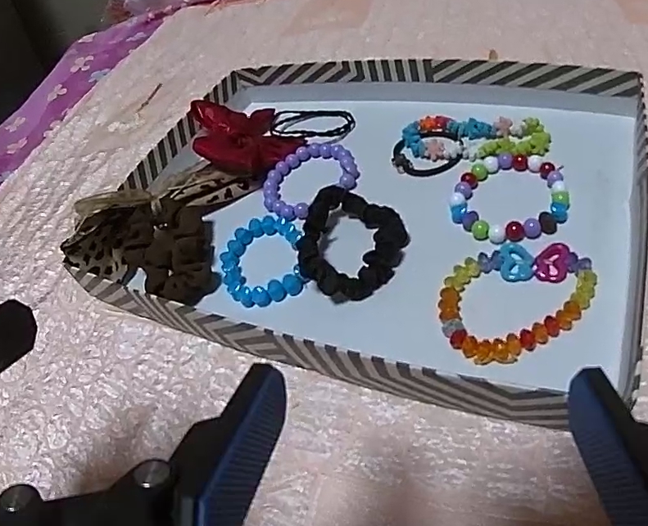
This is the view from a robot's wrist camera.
- Need depth of the spot at [302, 473] from the camera. In centimeters, please.
- 20.4 centimetres
- Need depth of the spot at [39, 458] from the camera. In centimeters, please.
- 25.3 centimetres
- Need depth of the spot at [346, 89] from the camera. In centimeters, please.
- 37.8 centimetres
